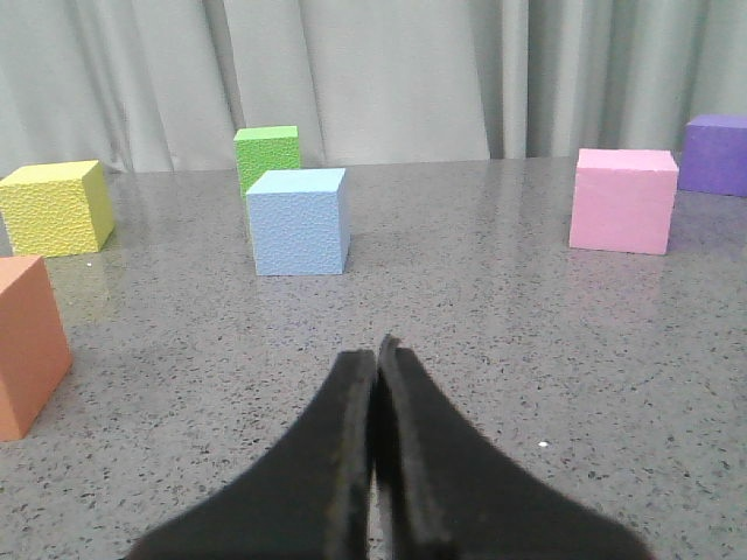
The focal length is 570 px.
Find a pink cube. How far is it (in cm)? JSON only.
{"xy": [626, 187], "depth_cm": 38.6}
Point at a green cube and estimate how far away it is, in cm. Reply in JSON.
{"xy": [265, 148], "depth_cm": 54.9}
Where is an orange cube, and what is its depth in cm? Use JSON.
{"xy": [35, 352], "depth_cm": 26.6}
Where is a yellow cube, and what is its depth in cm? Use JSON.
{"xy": [55, 207], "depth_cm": 43.3}
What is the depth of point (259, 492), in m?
0.064
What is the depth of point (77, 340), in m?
0.325
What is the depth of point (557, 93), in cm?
67.4
